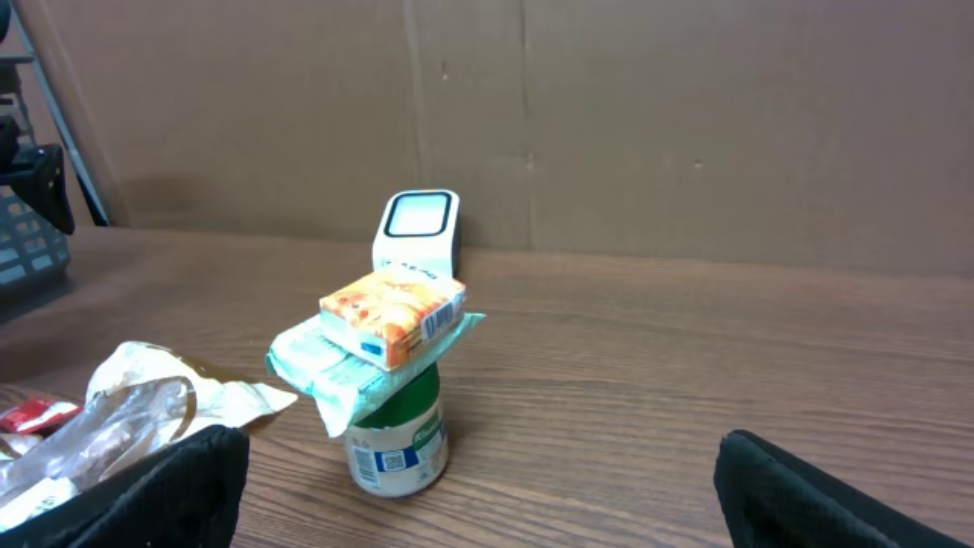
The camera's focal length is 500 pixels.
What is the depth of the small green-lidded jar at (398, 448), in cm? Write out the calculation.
Actual span ≈ 6.9 cm
Endpoints: (357, 482), (443, 413)
Apparent span = √((443 − 357)² + (482 − 413)²) = 110 px
Depth = focal length × actual span / apparent span = 500 × 6.9 / 110 = 31.4 cm
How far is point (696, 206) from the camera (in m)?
0.564
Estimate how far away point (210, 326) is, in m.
0.529
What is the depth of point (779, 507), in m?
0.075
